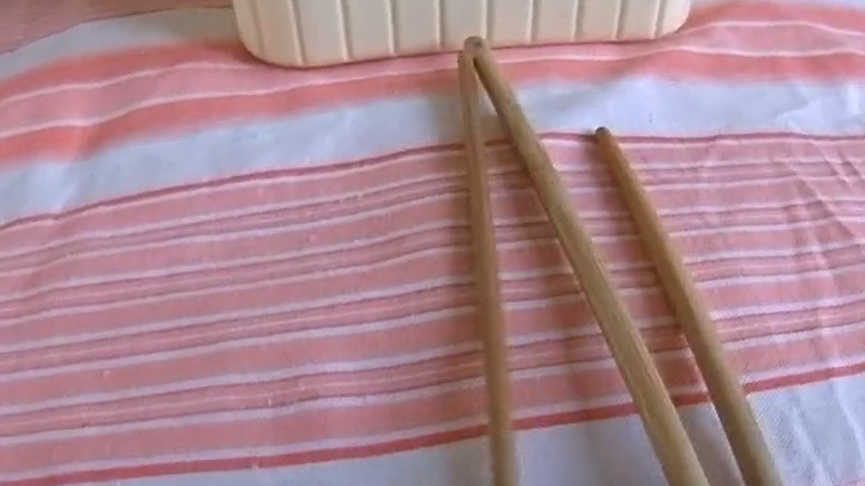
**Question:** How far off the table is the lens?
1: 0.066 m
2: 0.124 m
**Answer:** 2

